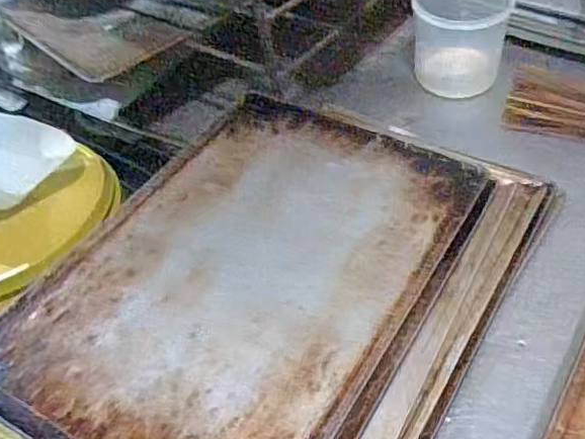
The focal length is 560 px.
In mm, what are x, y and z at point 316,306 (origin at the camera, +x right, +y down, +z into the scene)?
(22, 80, 513)

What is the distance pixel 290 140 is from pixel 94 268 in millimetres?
248

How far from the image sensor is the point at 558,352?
47.4 cm

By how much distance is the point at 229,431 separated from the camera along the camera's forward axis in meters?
0.445

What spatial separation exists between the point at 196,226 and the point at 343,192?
0.154m

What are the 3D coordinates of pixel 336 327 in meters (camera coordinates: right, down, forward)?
(0.039, 0.096, 0.494)

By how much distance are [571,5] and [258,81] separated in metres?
0.437

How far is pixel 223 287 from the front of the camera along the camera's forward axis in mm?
541

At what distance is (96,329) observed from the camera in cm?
52.5

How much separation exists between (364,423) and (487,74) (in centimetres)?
50.2

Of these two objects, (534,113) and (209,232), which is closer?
(209,232)

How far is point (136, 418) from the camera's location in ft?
1.514

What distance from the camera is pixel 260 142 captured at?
664 millimetres

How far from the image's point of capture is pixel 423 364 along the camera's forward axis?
0.464 meters

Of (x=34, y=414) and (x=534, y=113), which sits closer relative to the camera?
(x=34, y=414)

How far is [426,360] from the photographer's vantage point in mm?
466

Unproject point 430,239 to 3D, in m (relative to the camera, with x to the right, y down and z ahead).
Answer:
(0.136, 0.019, 0.541)

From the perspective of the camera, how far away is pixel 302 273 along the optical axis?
540 mm

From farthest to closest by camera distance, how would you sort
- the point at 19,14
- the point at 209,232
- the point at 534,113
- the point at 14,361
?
the point at 19,14 → the point at 534,113 → the point at 209,232 → the point at 14,361

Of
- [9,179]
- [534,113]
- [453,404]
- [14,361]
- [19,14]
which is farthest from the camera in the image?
[19,14]

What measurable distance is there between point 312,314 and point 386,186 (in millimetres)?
171

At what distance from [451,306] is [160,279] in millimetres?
277
